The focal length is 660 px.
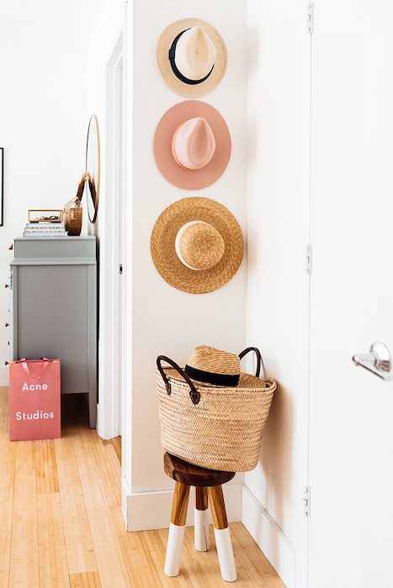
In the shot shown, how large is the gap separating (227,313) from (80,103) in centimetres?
294

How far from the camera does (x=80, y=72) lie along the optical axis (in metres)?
4.96

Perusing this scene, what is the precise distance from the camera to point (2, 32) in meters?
4.55

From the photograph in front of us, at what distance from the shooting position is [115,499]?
2.90m

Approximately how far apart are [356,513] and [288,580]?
2.08ft

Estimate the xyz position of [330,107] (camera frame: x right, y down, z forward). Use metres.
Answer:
(0.37, -0.52, 1.82)

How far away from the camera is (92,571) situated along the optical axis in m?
2.24

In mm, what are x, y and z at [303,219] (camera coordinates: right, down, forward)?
(333, -232, 2045)

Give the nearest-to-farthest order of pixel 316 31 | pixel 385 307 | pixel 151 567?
pixel 385 307, pixel 316 31, pixel 151 567

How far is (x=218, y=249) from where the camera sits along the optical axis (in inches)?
98.5

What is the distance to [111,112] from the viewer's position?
3.75 meters

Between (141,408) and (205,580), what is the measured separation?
69 centimetres

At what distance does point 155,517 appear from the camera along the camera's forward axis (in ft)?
8.54

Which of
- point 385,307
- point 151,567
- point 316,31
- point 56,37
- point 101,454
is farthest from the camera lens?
point 56,37

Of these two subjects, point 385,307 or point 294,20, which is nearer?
point 385,307

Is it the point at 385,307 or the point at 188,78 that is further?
the point at 188,78

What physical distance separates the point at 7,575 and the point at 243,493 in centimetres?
96

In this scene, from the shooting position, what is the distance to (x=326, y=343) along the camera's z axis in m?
1.88

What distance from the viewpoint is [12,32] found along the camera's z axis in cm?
456

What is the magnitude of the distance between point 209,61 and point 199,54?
0.05 meters

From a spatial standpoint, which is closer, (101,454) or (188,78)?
(188,78)

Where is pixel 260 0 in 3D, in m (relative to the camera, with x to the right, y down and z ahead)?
(0.24, -1.11, 2.48)

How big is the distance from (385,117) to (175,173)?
3.95 feet
